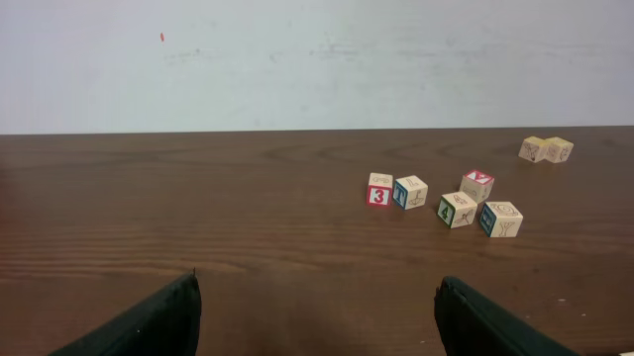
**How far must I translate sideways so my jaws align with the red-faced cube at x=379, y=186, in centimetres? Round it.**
8 to the right

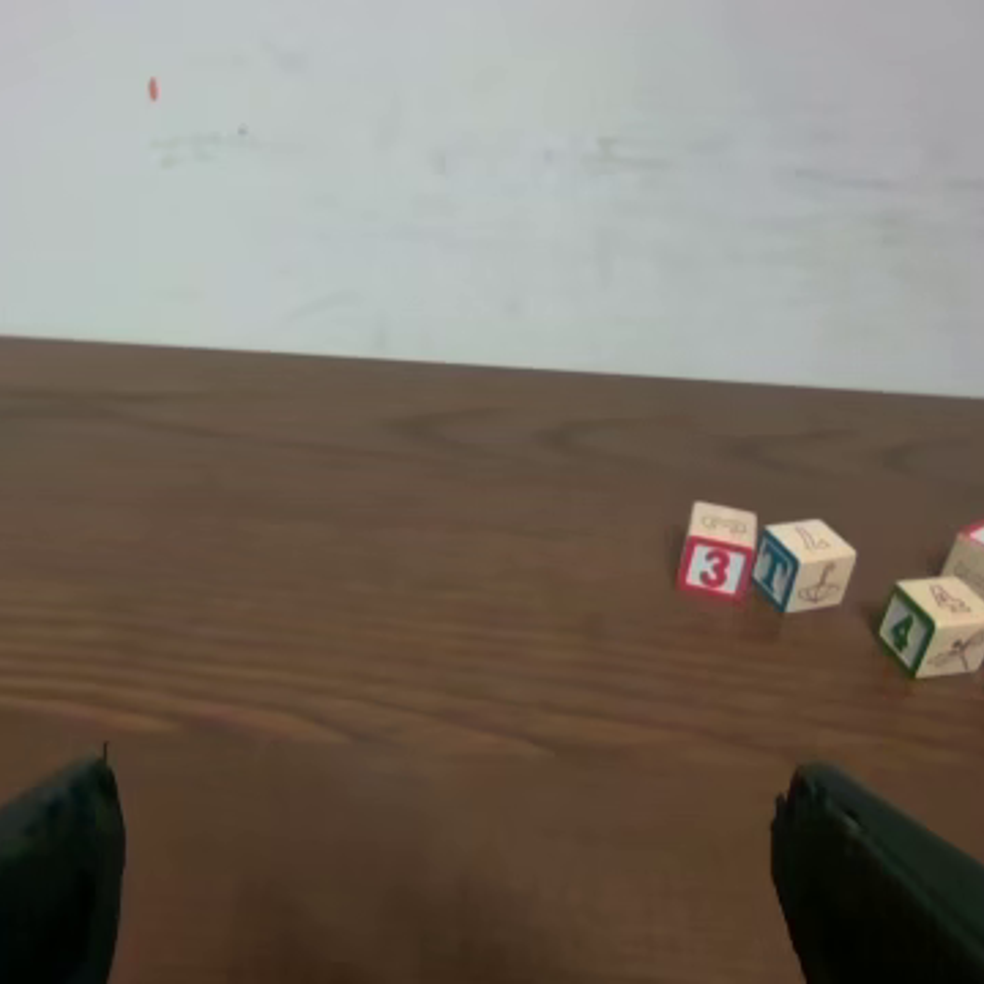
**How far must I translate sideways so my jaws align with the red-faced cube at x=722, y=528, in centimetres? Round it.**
12 to the right

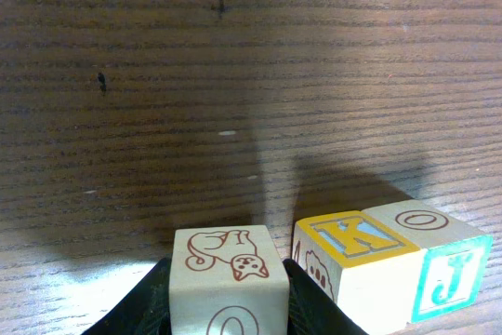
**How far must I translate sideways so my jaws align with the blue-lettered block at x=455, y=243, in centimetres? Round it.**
7 to the right

